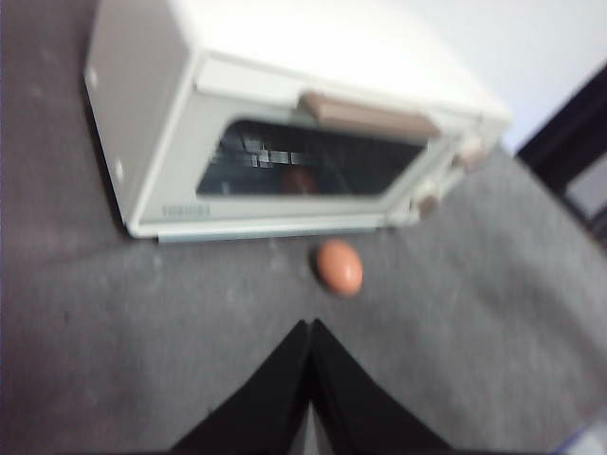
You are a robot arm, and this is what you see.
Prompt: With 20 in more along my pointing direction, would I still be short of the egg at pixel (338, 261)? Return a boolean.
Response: false

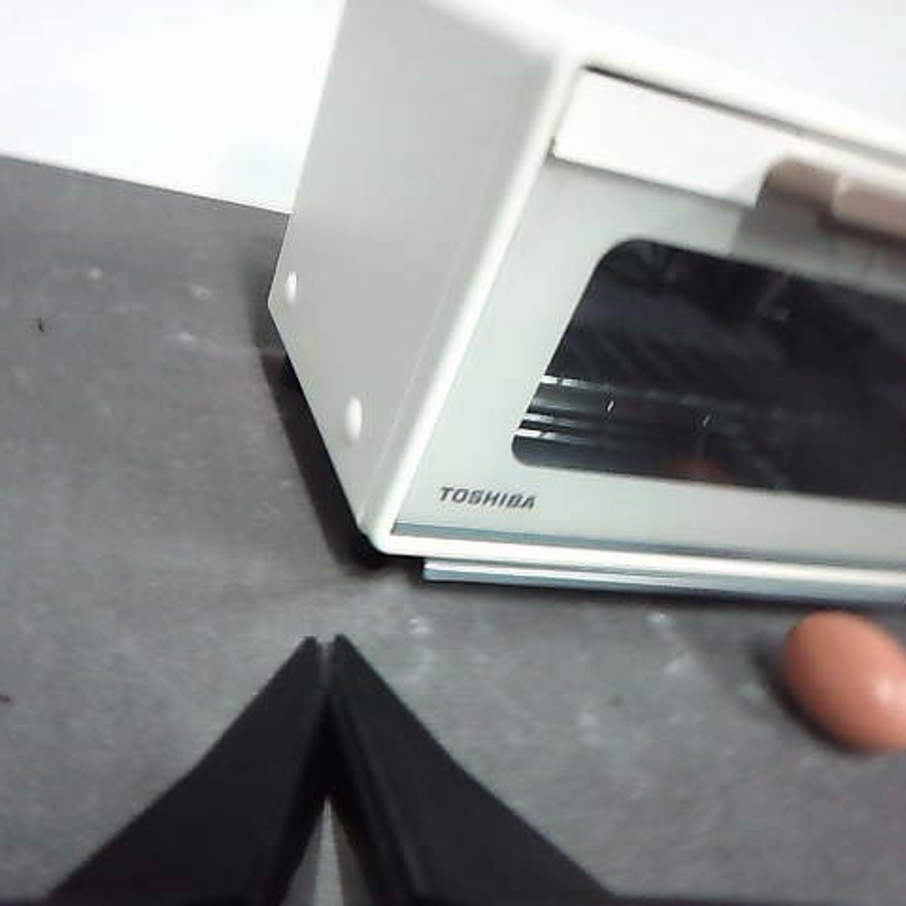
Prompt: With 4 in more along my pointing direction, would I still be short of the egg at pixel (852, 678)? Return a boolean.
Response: true

